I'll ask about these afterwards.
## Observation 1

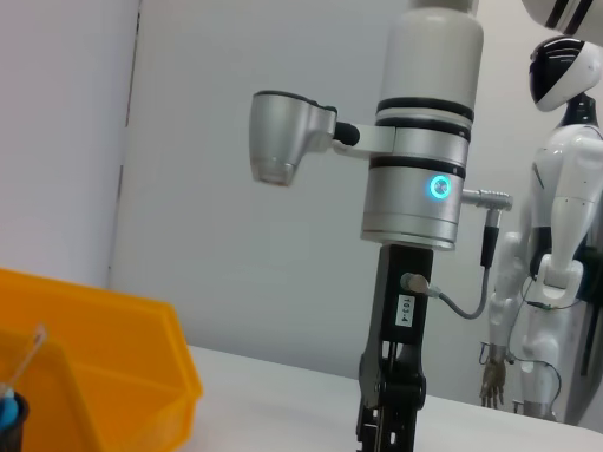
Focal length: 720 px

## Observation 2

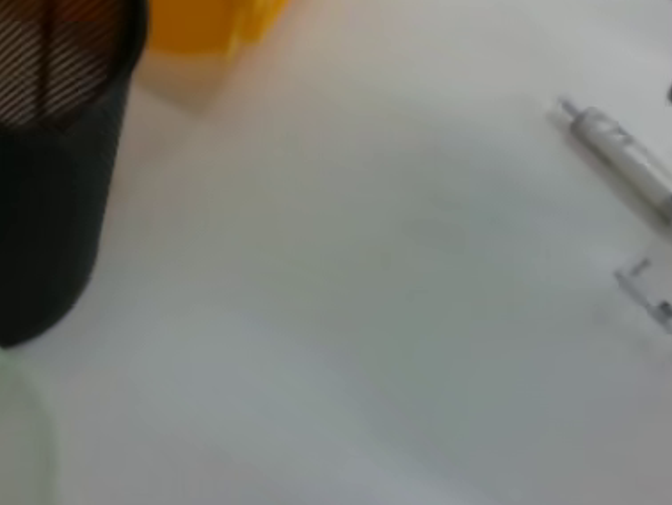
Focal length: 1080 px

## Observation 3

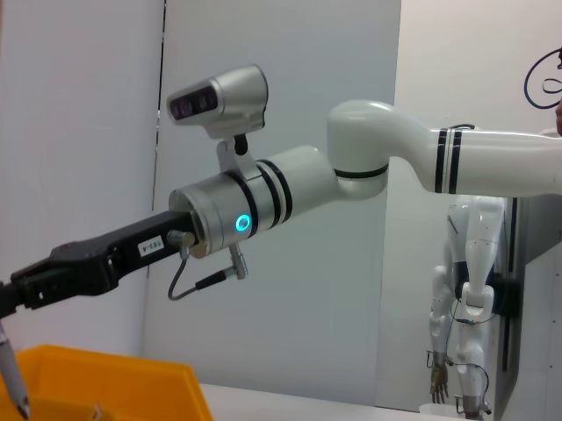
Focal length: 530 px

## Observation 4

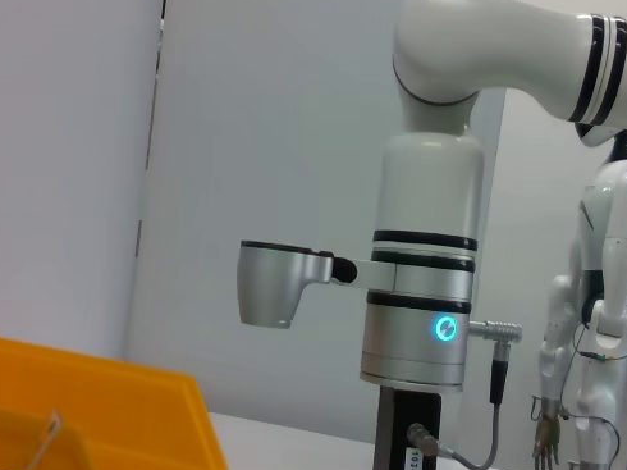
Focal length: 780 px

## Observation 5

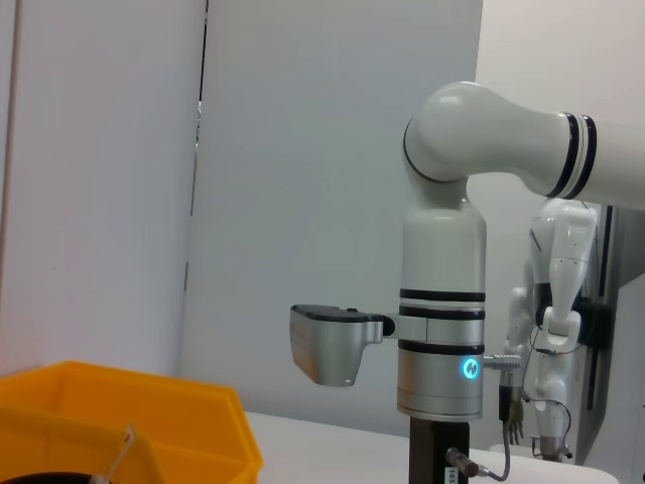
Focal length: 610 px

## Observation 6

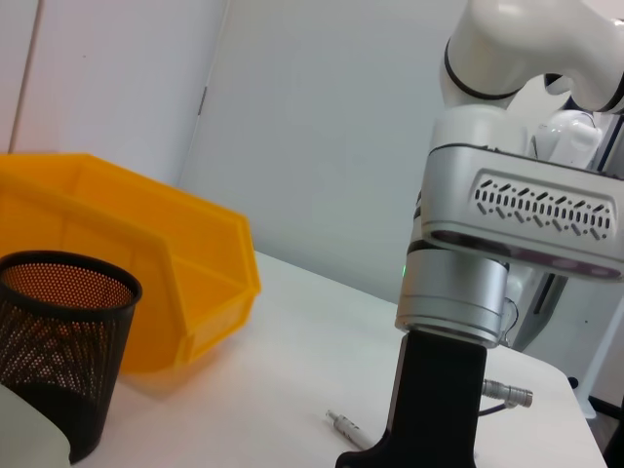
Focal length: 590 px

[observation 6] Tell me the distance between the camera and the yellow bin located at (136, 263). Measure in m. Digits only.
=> 0.43
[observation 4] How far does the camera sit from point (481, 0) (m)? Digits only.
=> 0.44
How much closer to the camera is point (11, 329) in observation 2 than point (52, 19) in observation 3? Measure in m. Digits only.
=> 0.33
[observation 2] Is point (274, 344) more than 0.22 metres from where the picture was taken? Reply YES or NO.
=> YES
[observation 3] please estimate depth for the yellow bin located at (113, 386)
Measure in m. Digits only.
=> 0.56
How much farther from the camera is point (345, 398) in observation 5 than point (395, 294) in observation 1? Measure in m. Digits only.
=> 0.44
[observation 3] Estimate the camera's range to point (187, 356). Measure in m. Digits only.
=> 0.89
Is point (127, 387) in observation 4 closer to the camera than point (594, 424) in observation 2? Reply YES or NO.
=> NO
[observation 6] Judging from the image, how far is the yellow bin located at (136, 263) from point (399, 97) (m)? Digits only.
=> 0.51
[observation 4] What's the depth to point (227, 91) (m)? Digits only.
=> 0.89
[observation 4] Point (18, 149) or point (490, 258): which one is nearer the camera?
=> point (18, 149)
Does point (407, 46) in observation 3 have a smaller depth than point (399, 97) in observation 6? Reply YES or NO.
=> NO
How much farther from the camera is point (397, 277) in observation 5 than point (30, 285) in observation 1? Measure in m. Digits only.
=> 0.29
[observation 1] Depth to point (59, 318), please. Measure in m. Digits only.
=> 0.55
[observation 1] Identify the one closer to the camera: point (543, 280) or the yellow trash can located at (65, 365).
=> yellow trash can located at (65, 365)
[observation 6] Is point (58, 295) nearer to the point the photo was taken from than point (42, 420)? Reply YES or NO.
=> NO
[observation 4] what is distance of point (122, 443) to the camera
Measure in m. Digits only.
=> 0.55
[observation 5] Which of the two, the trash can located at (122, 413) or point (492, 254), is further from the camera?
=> point (492, 254)
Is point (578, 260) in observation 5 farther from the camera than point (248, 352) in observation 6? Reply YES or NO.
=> YES
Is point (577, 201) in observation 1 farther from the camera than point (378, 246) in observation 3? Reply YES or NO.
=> YES
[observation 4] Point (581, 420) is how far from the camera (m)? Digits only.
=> 1.73
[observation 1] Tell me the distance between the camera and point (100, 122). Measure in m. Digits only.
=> 0.82
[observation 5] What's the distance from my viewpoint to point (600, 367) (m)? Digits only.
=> 1.81
